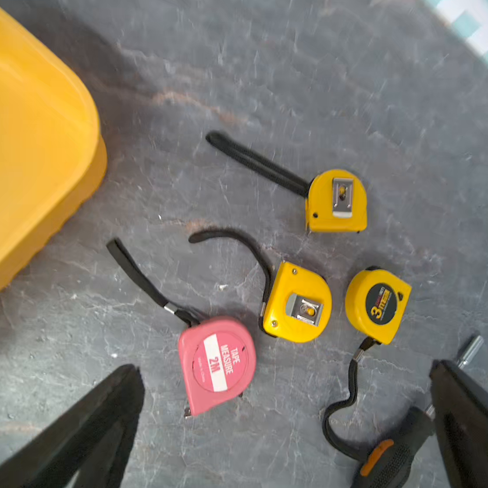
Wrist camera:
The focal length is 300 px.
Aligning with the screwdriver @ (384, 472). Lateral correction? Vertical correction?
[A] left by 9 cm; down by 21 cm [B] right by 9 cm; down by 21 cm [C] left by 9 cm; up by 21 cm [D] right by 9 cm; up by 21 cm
B
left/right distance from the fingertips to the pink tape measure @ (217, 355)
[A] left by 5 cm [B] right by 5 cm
A
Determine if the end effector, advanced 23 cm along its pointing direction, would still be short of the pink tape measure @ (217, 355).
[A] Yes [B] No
B
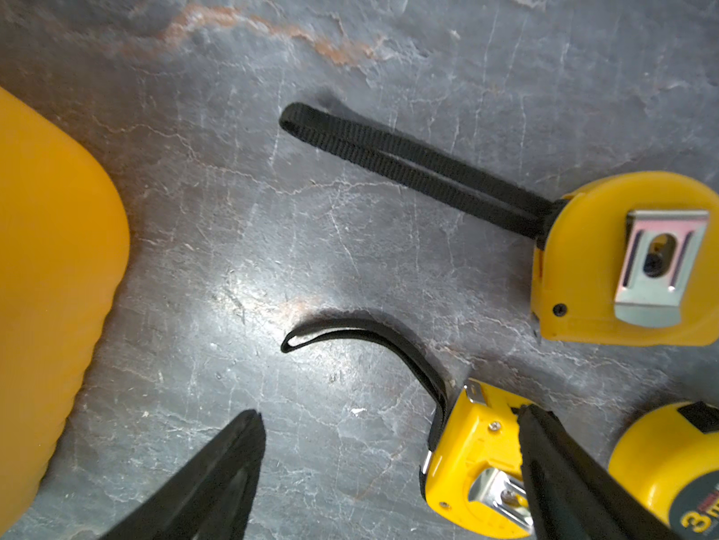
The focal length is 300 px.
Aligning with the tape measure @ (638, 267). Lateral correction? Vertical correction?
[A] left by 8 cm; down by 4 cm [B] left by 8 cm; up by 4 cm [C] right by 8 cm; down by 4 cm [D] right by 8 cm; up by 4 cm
D
